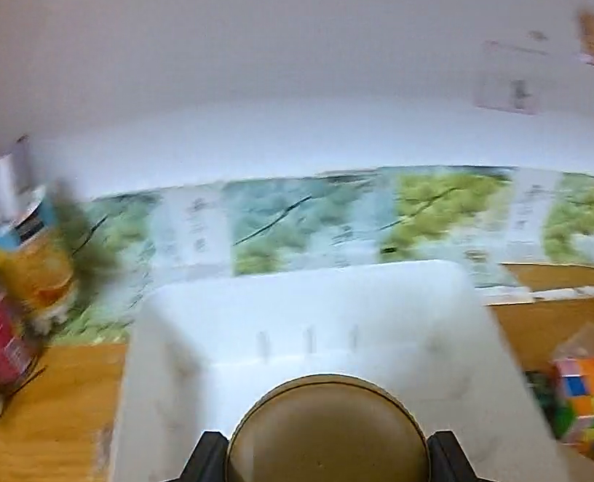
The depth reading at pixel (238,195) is 44 cm.
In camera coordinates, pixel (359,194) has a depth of 44 cm.
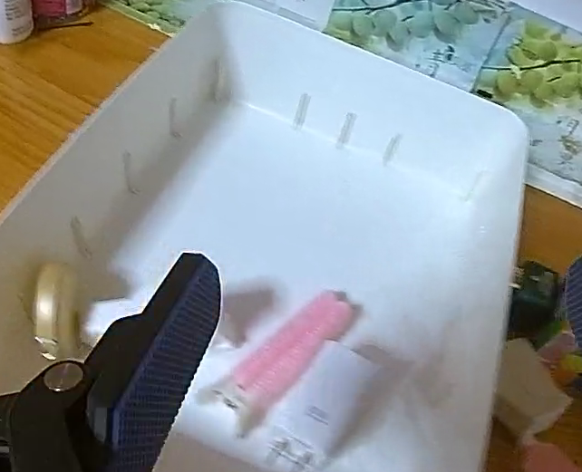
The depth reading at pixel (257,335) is 32 cm.
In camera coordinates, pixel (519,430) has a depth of 29 cm.
